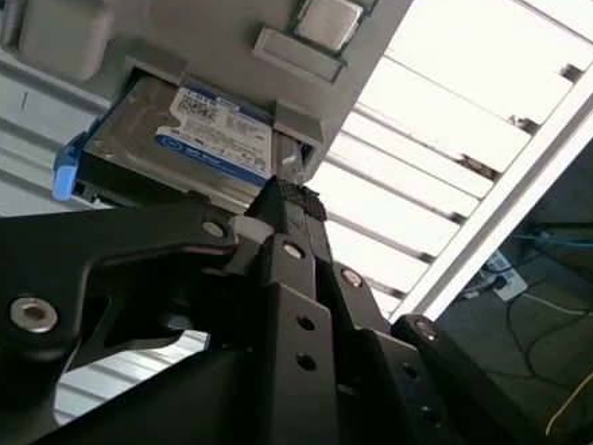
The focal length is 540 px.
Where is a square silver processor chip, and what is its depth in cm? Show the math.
Location: (328, 20)
Endpoints: (302, 6), (353, 32)
Span in pixels = sqrt((353 - 302)^2 + (32 - 6)^2) = 57 px
Actual span ≈ 3.4 cm
Depth = focal length * actual span / span in pixels = 540 * 3.4 / 57 = 32.2 cm
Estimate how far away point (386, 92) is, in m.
0.350
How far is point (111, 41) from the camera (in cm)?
33.2
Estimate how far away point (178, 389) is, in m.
0.081
